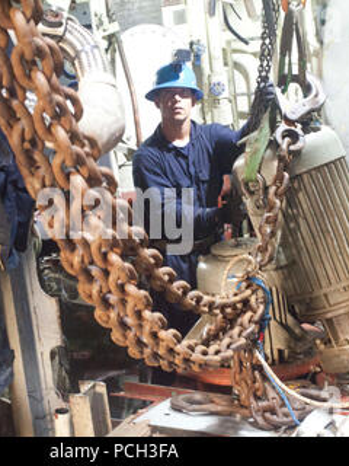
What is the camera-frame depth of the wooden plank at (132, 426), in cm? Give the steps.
Edge pixels: (107, 434), (151, 434)
Physical size parallel to the image plane ≈ 13.0 cm
Size in the image = 151 - 107 = 44 px
Focal length ≈ 540 px
Depth = focal length × physical size / size in the image = 540 × 13.0 / 44 = 159.5 cm
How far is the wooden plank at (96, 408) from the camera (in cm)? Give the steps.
Edge pixels: (92, 380), (103, 436)
Physical size parallel to the image plane ≈ 17.1 cm
Size in the image = √((103 - 92)² + (436 - 380)²) = 57 px
Depth = focal length × physical size / size in the image = 540 × 17.1 / 57 = 162.0 cm
